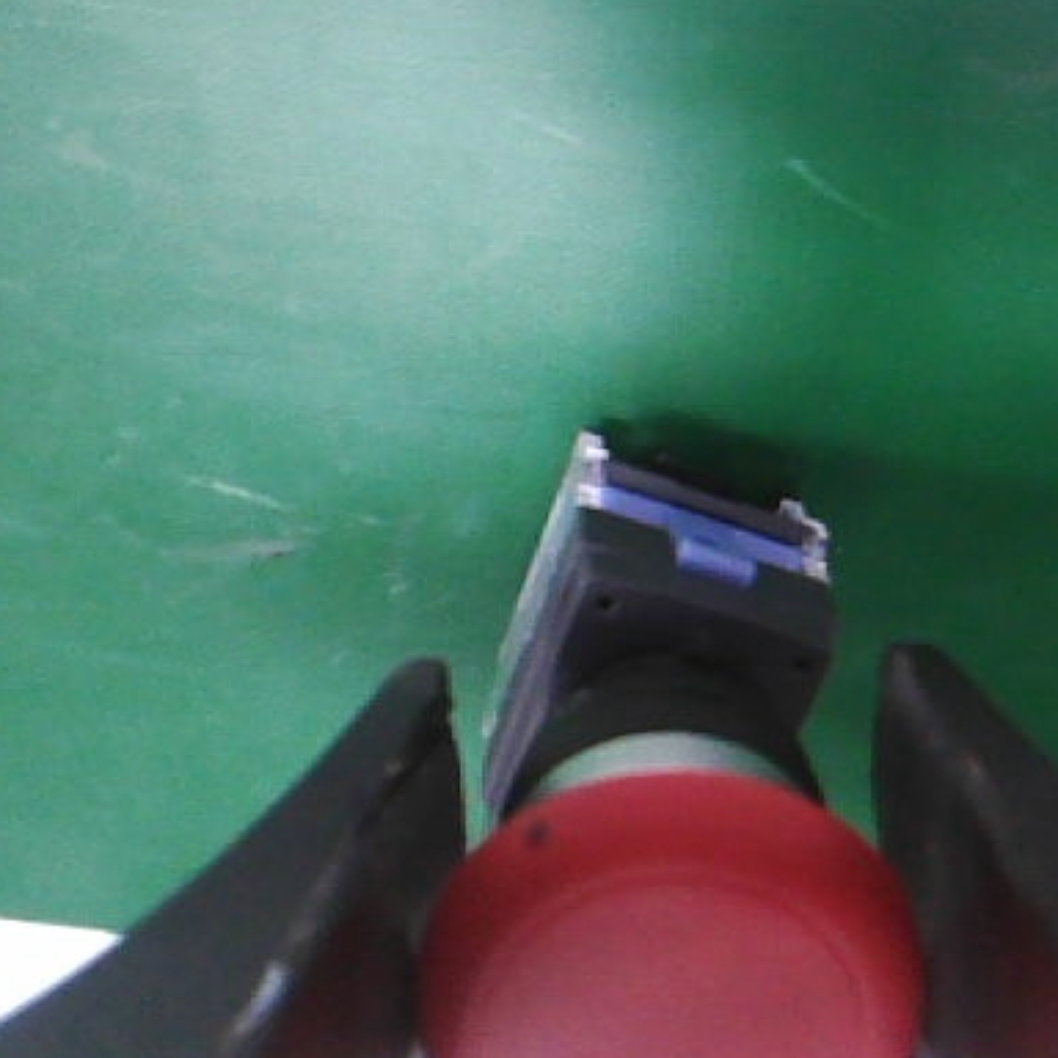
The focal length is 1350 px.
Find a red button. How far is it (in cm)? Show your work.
Position in the image: (659, 927)
Opposite edges: (431, 928), (913, 928)
Size in pixels = 913 - 431 = 482 px
Real size: about 3.2 cm
Distance from the camera = focal length * real size / size in pixels = 1350 * 3.2 / 482 = 9.0 cm
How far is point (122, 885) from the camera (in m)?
0.192
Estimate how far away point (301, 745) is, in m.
0.185
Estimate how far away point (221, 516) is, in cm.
17.6
